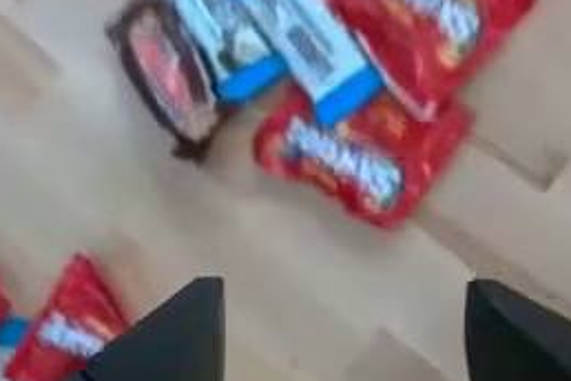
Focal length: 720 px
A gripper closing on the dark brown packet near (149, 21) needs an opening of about 3.2 cm.
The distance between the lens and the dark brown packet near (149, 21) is 35.7 cm.
